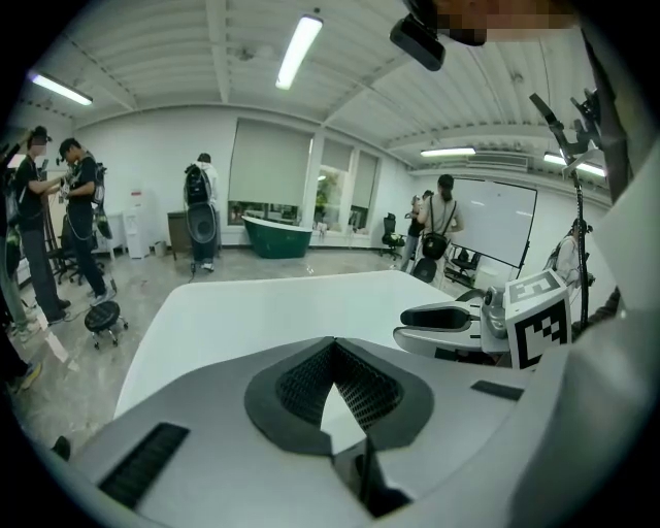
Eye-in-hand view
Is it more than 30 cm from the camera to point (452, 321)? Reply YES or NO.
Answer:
NO
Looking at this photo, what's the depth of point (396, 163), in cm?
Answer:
386.0 cm
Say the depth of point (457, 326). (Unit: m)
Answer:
0.163 m
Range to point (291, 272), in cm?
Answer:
230.5 cm
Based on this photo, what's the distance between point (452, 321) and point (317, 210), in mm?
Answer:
3595 mm
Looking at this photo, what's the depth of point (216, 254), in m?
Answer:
2.361 m
